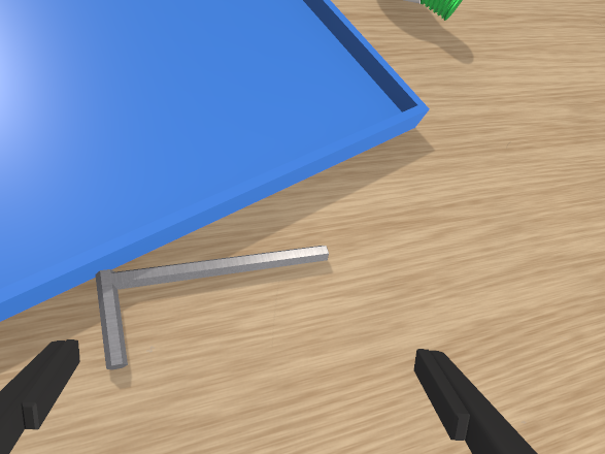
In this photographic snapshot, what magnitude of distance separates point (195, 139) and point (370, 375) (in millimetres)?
90

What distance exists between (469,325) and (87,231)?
0.390ft

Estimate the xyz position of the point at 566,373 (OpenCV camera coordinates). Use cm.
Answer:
(8.2, 4.6, 16.4)

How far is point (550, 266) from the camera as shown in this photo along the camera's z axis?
7.25 inches

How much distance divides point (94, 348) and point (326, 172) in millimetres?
94

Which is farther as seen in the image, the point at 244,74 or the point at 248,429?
the point at 244,74

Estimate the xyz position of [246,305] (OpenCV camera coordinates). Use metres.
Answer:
(-0.016, 0.022, 0.139)

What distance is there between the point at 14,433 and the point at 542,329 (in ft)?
0.510

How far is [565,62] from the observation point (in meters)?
0.255

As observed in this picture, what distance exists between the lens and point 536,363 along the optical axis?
162mm

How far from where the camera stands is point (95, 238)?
0.429ft

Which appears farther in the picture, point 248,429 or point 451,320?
point 451,320

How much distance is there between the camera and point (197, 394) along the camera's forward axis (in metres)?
0.123

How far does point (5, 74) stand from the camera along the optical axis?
147 millimetres

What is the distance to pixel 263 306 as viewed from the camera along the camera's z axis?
0.141 metres

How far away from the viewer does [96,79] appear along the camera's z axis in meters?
0.157
